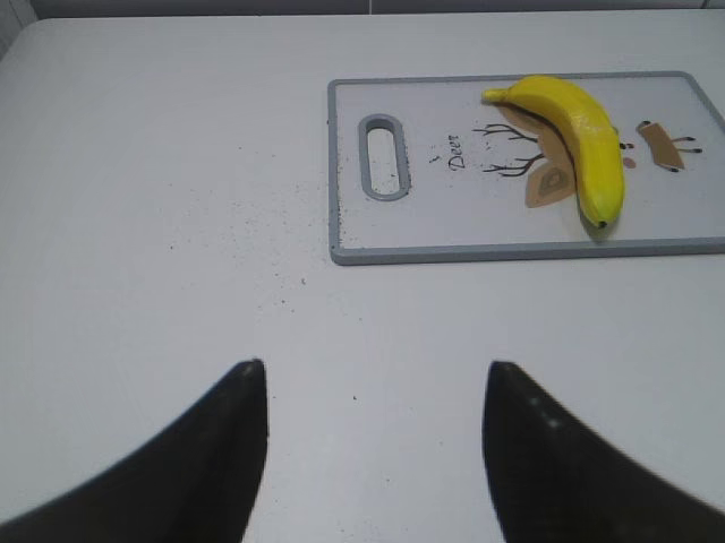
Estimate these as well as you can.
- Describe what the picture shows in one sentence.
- A yellow banana lies on a grey-edged cutting board with a deer design, on a white surface with dark specks, with two dark gripper fingers in the foreground.
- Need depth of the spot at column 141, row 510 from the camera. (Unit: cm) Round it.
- Approximately 7 cm
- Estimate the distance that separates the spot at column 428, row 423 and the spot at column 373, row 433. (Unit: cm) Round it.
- Approximately 3 cm
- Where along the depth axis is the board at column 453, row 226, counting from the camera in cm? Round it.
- Approximately 43 cm
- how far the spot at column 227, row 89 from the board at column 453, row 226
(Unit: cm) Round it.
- Approximately 28 cm
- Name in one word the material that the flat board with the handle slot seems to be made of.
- Plastic
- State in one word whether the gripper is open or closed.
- Open
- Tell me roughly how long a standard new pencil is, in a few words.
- About 19 centimetres
